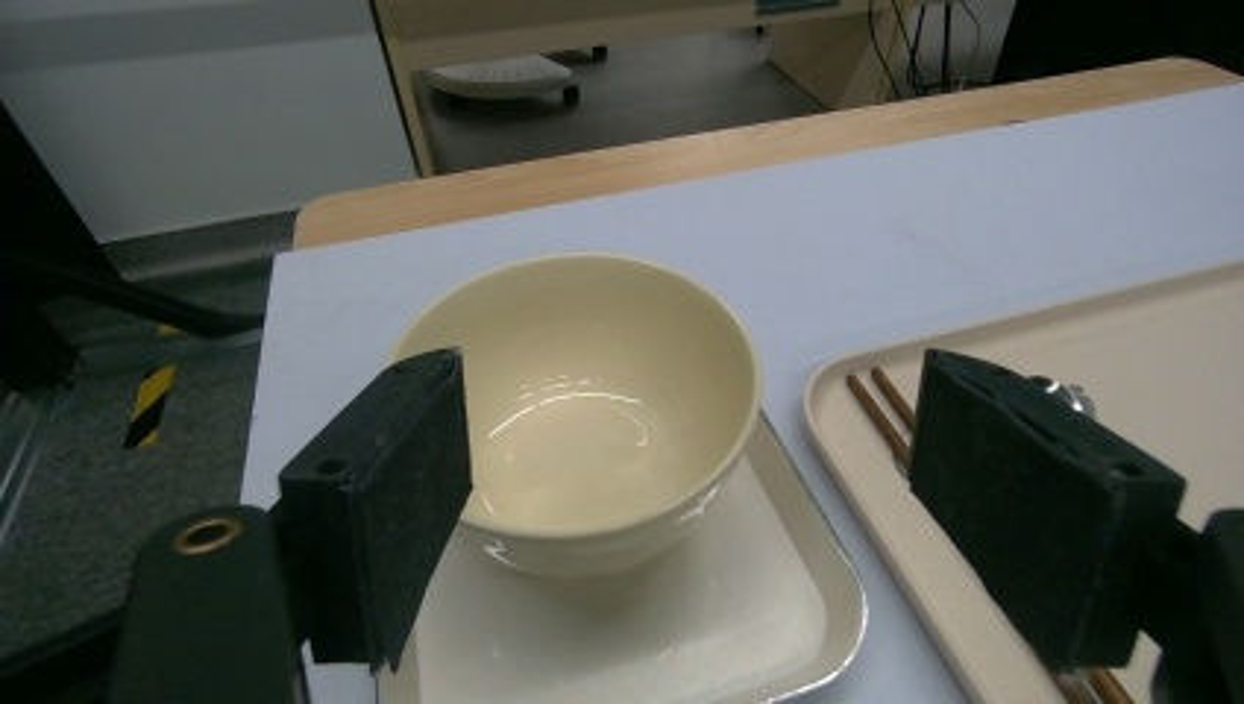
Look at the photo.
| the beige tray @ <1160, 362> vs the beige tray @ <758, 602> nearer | The beige tray @ <758, 602> |
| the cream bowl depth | 0.264 m |
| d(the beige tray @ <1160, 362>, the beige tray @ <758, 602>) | 0.228 m |
